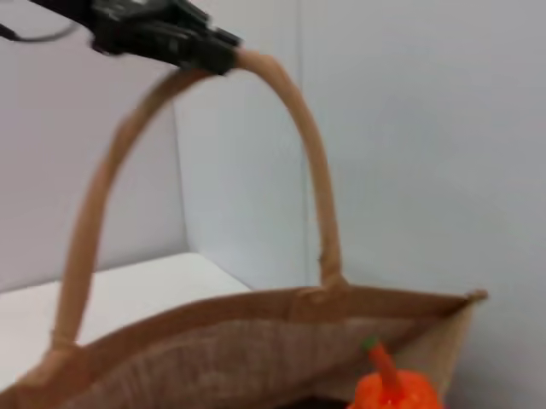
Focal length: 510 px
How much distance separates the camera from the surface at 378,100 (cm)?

approximately 49.0 cm

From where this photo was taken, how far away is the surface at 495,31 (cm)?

approximately 36.9 cm

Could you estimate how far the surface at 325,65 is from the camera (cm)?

approximately 55.0 cm

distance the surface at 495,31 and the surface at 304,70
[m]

approximately 0.251 m

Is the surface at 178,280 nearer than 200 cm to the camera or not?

yes

